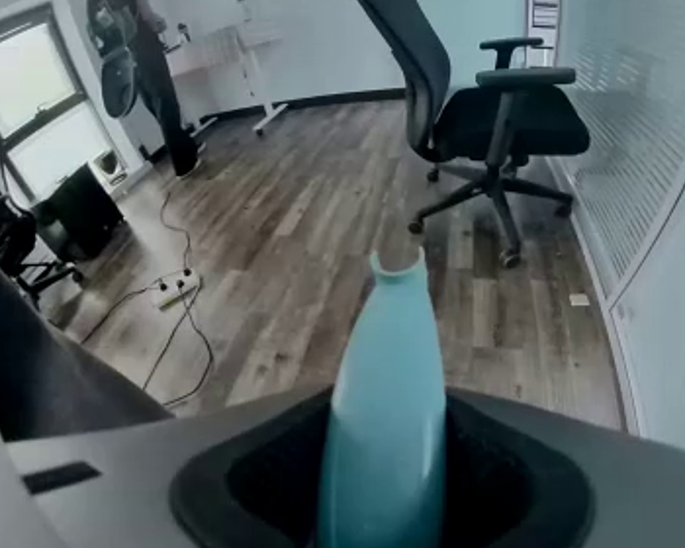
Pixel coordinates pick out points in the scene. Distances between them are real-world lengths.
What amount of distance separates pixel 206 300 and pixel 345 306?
0.626 m

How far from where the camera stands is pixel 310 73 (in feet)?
8.103

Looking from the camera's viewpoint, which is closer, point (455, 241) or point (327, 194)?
point (455, 241)

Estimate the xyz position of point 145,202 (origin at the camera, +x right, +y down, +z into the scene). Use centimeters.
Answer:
(-158.2, -53.0, 213.9)

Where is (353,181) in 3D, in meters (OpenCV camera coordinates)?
(0.053, -0.524, 1.605)

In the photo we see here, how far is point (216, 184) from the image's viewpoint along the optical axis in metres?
1.996

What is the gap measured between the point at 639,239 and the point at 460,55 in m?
2.176

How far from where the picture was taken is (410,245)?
116.1 centimetres

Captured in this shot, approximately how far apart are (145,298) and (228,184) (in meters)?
0.952

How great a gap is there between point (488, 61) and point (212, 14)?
2659mm

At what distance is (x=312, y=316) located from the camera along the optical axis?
3.462 feet

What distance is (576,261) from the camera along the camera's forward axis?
877 mm

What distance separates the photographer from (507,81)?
1.774 ft

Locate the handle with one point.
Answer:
(380, 398)

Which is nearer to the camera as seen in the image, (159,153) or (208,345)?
(208,345)

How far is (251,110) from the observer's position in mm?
2999

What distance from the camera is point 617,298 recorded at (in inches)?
25.21

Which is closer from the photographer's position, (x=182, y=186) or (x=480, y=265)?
(x=480, y=265)
